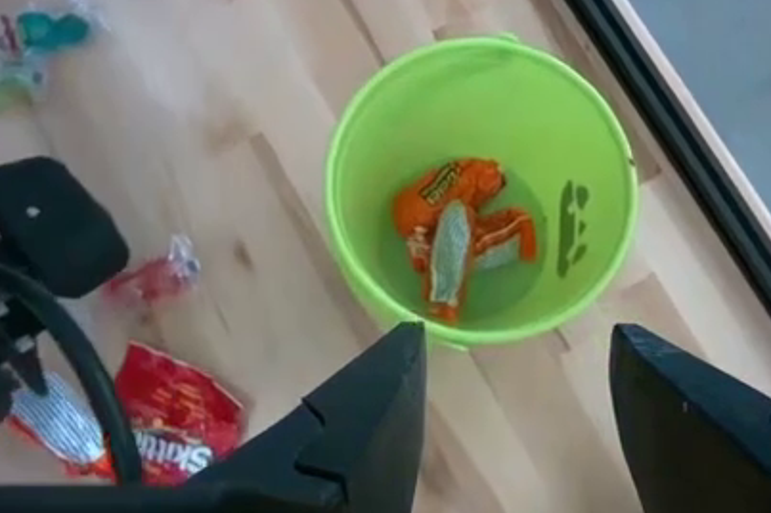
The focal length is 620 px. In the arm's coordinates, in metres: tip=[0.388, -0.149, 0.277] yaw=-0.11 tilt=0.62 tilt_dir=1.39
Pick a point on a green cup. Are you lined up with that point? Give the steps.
Green cup: at (479, 190)
Spot straight below the gripper: (470, 401)
Error right in the image ≈ 0.004 m
Error up in the image ≈ 0.127 m
Image right, in the arm's axes = (cos(yaw), sin(yaw)) = (cos(-0.11), sin(-0.11)) = (0.994, -0.110)
Image up, in the arm's axes = (-sin(yaw), cos(yaw)) = (0.110, 0.994)
Move = error right × image right + error up × image up = 0.004 × (0.994, -0.110) + 0.127 × (0.110, 0.994) = (0.018, 0.126) m
New position = tip + move = (0.388, -0.149) + (0.018, 0.126) = (0.406, -0.023) m
Distance to move = √(0.018² + 0.126²) = 0.127 m
Lined up (within 0.02 m)? 0.127 ≥ 0.02, so no
